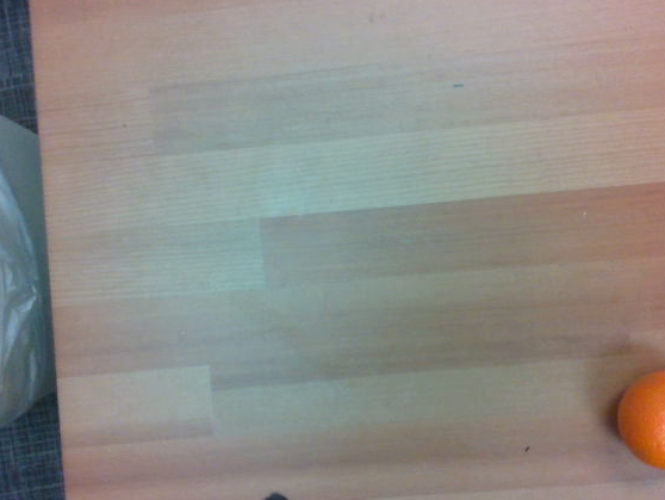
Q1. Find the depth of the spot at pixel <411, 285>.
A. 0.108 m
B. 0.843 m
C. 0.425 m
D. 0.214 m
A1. C

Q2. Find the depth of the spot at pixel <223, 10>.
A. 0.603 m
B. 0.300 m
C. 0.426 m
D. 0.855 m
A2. C

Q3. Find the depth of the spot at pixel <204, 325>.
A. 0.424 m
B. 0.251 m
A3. A

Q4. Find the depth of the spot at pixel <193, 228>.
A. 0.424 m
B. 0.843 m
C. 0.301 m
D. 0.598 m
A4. A

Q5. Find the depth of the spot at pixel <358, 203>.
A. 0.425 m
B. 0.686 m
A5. A

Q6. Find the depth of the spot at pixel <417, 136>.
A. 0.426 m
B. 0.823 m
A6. A

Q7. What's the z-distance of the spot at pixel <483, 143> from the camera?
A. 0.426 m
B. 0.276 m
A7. A

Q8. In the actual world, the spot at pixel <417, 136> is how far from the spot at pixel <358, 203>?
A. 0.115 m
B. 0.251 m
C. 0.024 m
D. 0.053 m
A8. D

